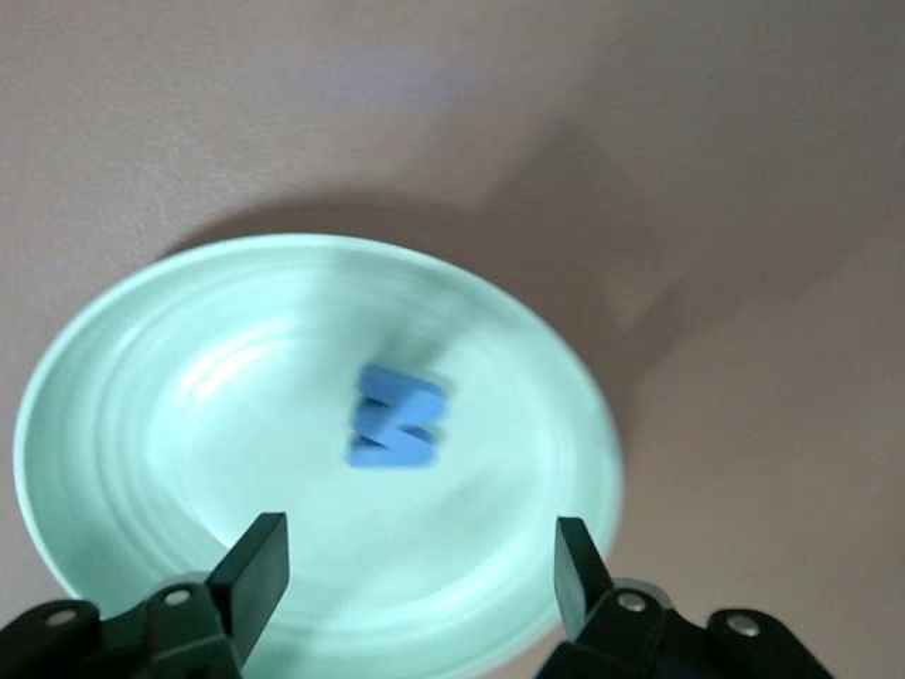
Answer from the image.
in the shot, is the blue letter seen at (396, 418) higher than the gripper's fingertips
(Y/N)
Y
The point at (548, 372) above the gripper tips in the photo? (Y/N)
Y
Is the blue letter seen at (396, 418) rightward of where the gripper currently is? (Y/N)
N
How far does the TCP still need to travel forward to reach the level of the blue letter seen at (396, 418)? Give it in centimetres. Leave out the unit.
2.8
